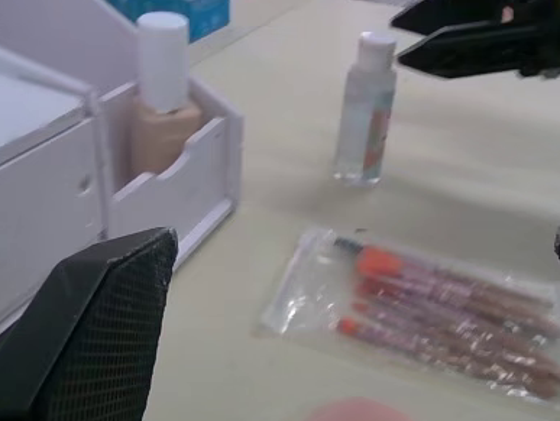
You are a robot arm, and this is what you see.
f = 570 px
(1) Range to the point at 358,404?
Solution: 0.231m
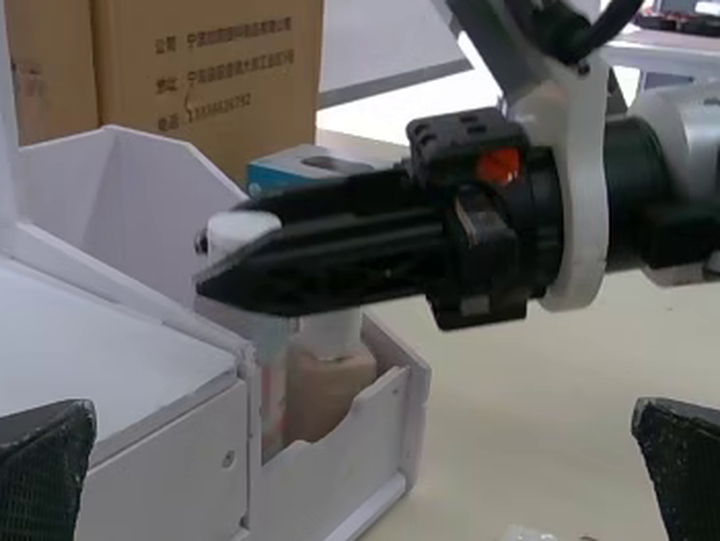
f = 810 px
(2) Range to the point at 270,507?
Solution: 0.274m
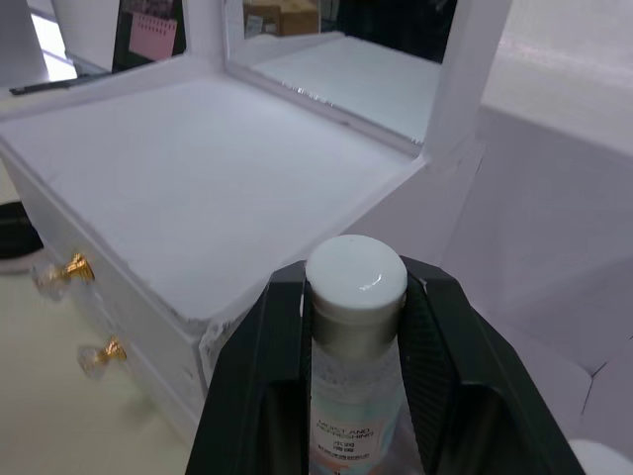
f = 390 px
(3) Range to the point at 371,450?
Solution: 0.115m
